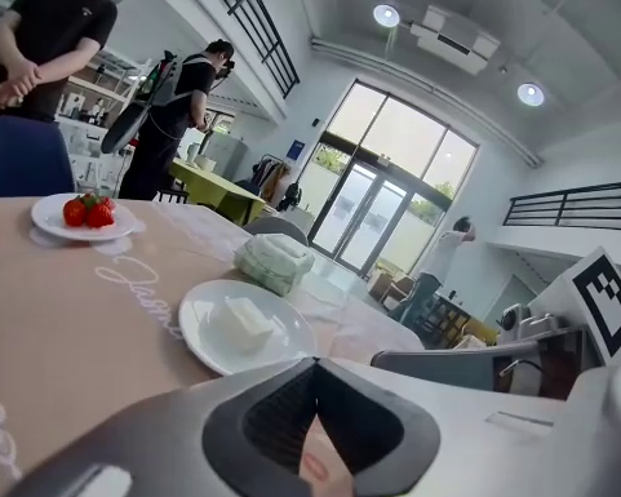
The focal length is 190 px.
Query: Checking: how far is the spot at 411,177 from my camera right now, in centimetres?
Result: 387 centimetres
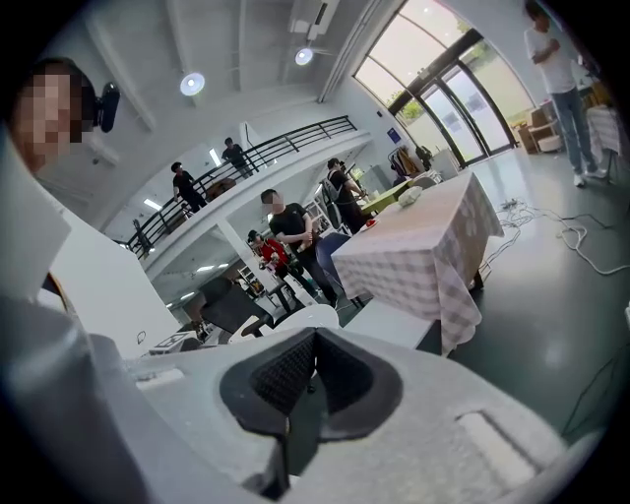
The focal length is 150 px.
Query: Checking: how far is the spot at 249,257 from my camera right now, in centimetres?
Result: 297 centimetres
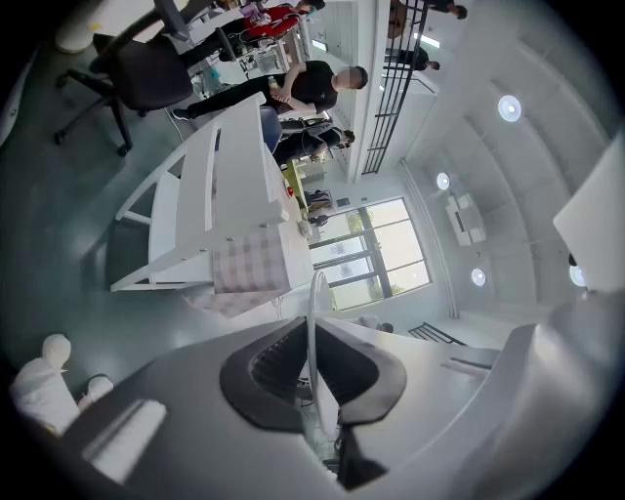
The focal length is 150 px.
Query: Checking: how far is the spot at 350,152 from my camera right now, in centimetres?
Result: 376 centimetres
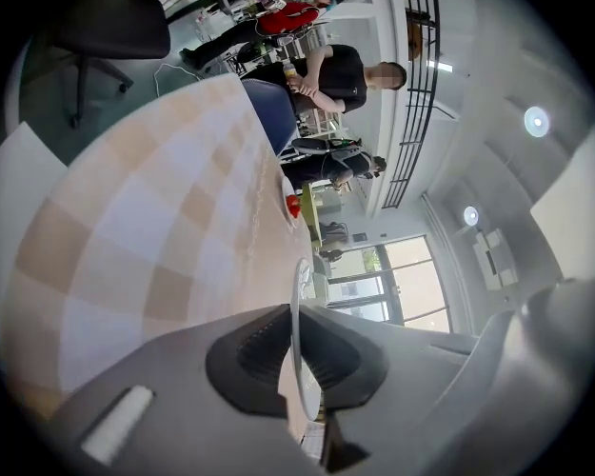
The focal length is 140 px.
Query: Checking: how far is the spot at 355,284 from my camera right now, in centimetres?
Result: 406 centimetres
